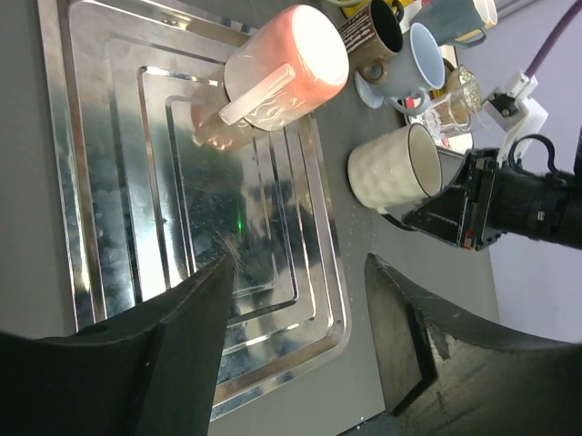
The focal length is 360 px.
If a scanner swept across the photo starting from its left edge, which would it reach first, the mug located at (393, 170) or the handle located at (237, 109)? -> The handle
Would a block dropped immediately to the image-right of the mug crowd the space between the mug and the handle? -> No
